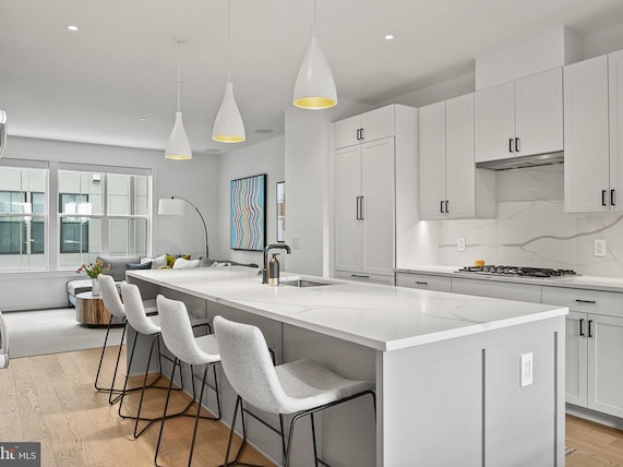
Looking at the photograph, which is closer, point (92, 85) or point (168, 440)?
point (168, 440)

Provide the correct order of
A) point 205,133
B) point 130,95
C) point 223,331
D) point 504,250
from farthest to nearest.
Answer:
point 205,133, point 130,95, point 504,250, point 223,331

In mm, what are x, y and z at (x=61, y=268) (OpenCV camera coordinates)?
(-3891, 552, 7694)

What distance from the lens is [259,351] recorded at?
1.65 meters

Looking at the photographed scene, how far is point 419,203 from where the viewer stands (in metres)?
4.56

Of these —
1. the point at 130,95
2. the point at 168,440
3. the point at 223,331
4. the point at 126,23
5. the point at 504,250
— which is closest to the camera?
the point at 223,331

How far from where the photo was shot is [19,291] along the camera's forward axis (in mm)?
7325

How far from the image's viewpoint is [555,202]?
377 cm

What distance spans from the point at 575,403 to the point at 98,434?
296 centimetres

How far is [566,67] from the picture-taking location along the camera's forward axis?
3.33 meters

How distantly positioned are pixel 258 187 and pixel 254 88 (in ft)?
9.79

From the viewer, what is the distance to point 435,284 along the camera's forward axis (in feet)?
13.3

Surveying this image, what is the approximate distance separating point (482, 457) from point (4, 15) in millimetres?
3741

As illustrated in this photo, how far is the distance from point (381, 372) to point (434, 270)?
278 centimetres

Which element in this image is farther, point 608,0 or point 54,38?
point 54,38

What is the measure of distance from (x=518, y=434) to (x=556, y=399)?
28 cm

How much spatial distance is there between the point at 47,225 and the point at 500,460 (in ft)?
24.7

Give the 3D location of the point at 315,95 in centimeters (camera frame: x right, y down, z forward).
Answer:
(2, -68, 244)

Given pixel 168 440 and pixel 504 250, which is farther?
pixel 504 250

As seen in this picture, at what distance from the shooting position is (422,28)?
3.44 m

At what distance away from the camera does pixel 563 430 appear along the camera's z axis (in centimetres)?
213

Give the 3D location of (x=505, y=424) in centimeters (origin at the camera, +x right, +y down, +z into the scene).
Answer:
(76, 75, 191)

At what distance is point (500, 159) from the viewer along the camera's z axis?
3.78m
